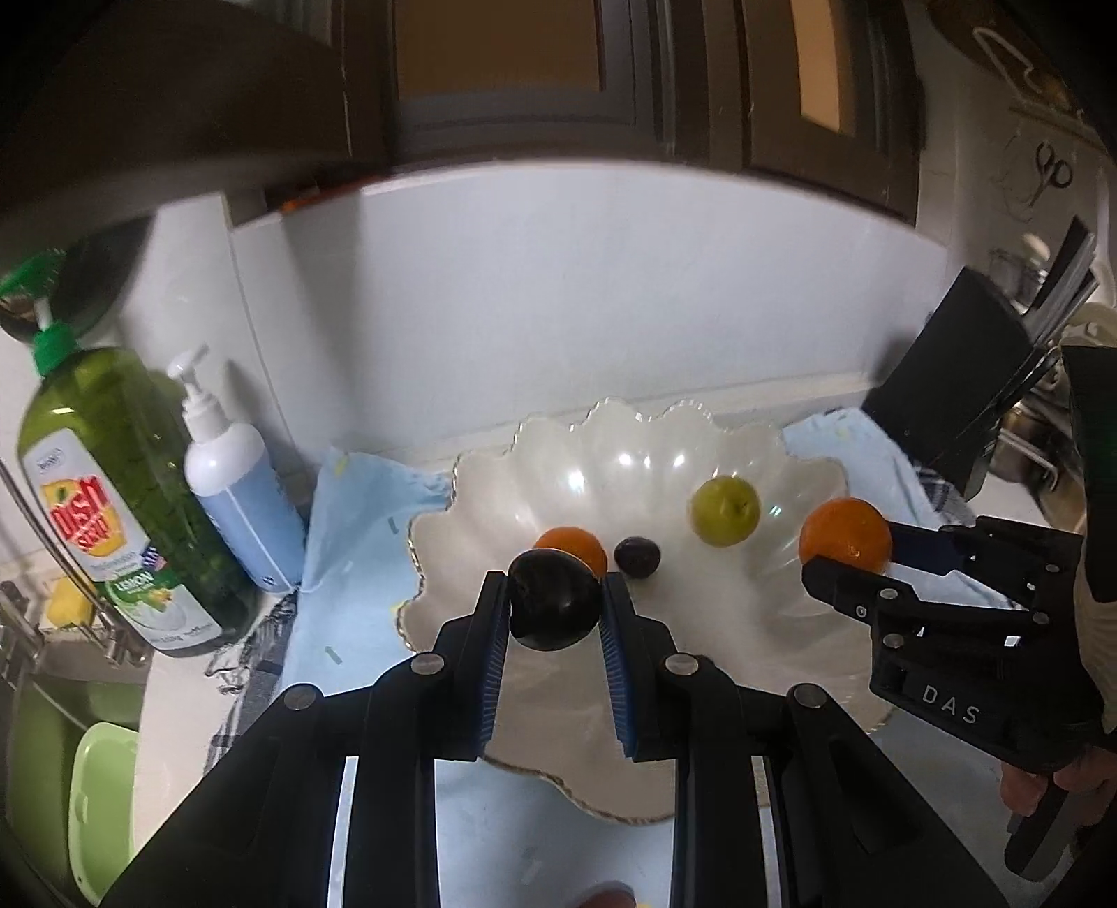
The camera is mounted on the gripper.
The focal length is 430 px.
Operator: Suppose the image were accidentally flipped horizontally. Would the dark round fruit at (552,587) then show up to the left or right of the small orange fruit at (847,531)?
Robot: right
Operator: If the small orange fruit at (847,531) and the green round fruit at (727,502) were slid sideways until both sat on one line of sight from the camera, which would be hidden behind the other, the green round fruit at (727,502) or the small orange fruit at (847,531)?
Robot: the green round fruit
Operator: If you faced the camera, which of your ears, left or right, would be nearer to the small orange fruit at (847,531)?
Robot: left
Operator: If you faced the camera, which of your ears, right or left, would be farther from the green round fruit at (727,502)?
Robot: right
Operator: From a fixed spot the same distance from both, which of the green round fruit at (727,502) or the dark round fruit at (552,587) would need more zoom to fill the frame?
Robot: the dark round fruit
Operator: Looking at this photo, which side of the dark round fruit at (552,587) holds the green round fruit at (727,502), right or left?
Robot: right
